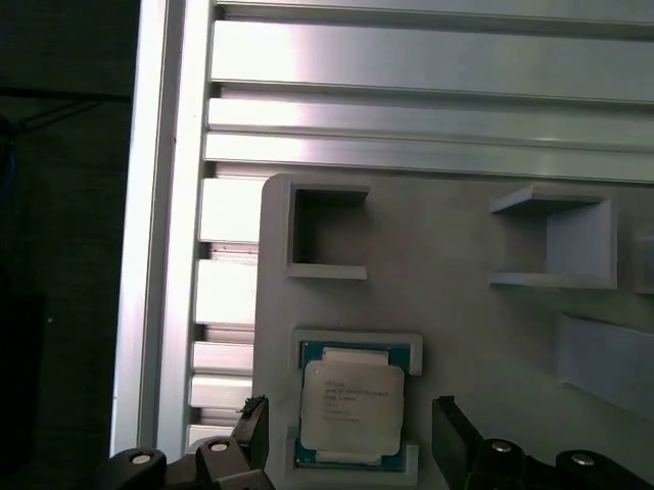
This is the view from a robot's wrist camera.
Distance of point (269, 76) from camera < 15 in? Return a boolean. True
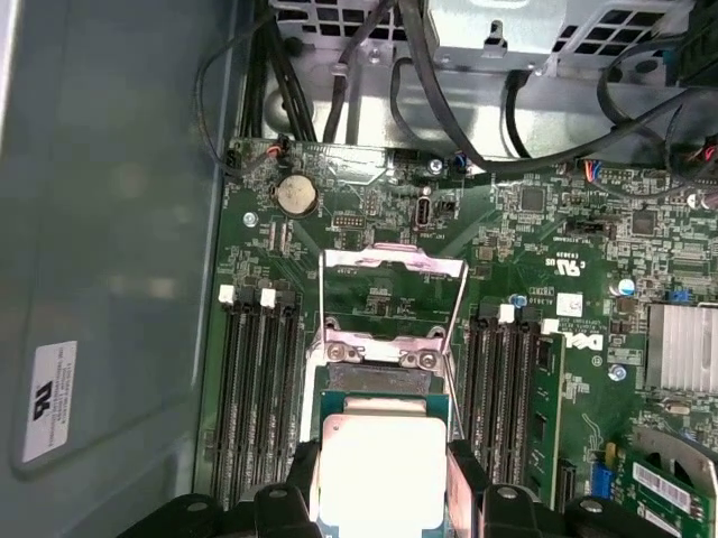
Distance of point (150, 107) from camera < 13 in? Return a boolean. True
